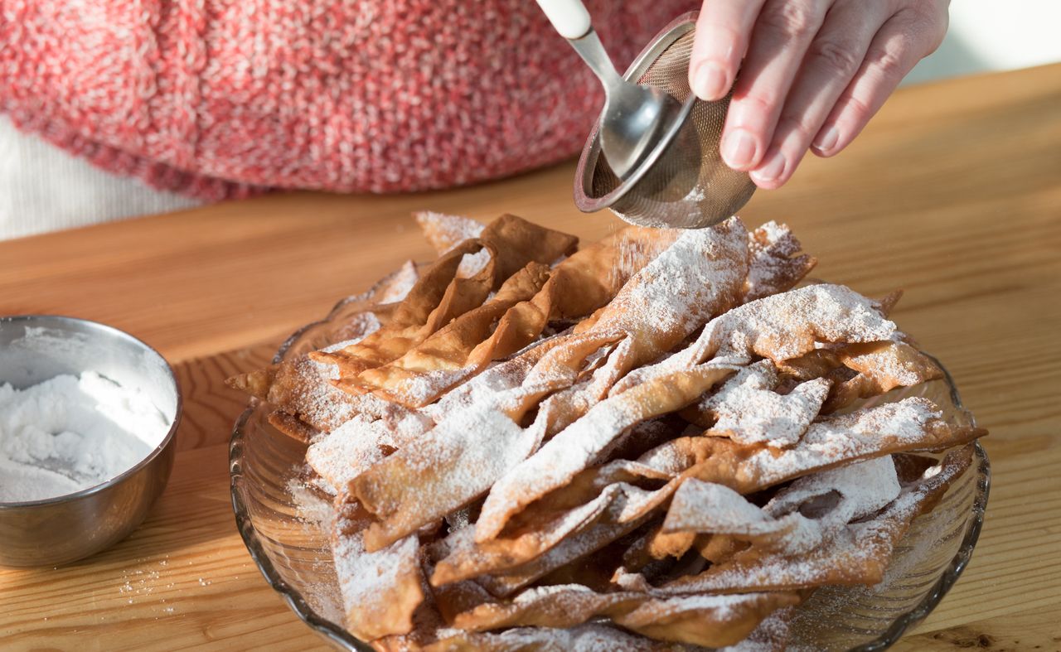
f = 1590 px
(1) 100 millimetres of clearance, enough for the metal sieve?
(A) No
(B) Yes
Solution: (B) Yes
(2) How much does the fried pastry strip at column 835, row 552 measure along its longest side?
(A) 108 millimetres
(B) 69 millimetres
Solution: (A) 108 millimetres
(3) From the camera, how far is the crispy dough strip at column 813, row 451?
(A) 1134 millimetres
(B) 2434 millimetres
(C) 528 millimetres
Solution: (C) 528 millimetres
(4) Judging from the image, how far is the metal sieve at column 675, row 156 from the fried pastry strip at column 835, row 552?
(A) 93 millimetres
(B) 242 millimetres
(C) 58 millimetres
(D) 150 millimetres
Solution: (D) 150 millimetres
